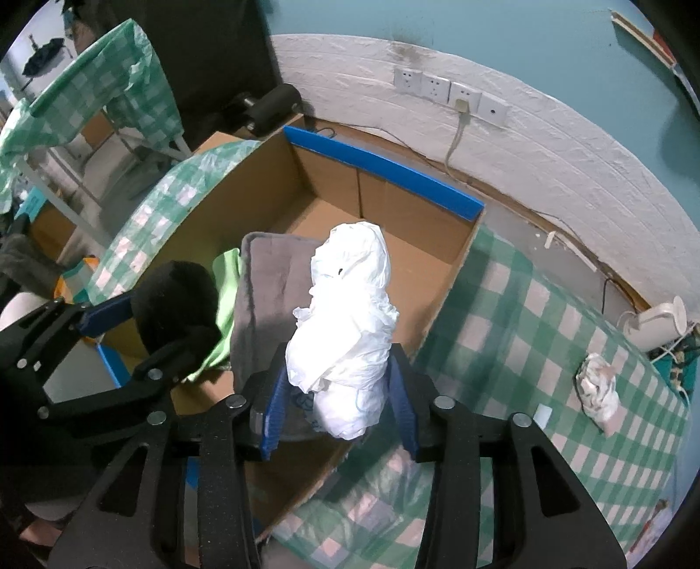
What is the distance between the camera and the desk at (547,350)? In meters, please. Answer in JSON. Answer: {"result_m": 0.23}
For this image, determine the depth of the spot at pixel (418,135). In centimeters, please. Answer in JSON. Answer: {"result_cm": 76}
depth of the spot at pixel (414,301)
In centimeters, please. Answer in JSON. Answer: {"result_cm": 28}
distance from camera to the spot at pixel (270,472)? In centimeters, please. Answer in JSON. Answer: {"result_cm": 22}
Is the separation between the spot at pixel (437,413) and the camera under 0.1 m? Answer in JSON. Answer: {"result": true}
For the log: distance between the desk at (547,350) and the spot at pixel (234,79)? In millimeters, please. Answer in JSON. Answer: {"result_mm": 1096}
